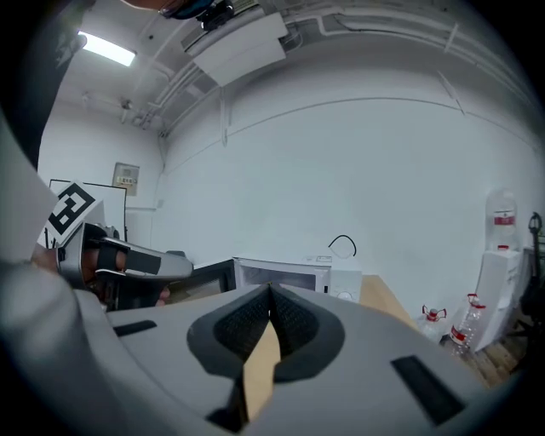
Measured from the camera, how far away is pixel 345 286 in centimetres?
26.4

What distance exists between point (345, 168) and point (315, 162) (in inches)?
8.33

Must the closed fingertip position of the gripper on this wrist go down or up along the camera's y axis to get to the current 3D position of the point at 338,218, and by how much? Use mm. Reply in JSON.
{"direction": "up", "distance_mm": 50}

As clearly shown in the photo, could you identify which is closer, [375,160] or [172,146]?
[375,160]

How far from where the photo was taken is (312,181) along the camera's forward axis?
0.864 meters

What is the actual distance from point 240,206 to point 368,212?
3.209ft

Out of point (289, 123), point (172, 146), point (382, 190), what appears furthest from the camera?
point (172, 146)

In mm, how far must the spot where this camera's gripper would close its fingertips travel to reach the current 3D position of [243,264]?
350

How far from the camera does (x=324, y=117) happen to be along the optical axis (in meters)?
0.817

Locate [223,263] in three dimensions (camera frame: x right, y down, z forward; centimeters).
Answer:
(-15.8, 14.7, 38.7)

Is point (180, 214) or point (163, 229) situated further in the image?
point (163, 229)

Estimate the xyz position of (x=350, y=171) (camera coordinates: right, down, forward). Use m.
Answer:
(0.522, -0.311, 0.758)

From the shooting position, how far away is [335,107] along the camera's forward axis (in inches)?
30.54

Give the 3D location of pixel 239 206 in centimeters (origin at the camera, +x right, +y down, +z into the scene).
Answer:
(-28.9, -10.1, 110.9)

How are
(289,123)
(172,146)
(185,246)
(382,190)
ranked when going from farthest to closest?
(172,146) → (185,246) → (289,123) → (382,190)

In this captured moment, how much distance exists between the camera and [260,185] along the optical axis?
1031 mm

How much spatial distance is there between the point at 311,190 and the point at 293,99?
2.940 ft

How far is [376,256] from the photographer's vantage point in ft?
2.233

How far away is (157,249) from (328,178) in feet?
9.081

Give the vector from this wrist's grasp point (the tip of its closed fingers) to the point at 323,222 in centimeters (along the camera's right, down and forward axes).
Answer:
(34.8, -2.1, 72.5)

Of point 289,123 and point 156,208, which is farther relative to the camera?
point 156,208

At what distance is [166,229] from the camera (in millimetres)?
1719

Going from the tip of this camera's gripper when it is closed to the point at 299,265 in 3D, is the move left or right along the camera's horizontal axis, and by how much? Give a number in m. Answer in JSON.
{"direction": "right", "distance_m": 0.082}

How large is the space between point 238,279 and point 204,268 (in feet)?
0.457

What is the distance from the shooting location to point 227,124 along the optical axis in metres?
1.230

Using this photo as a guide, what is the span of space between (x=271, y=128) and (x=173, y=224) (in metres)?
1.801

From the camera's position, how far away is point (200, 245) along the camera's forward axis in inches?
52.60
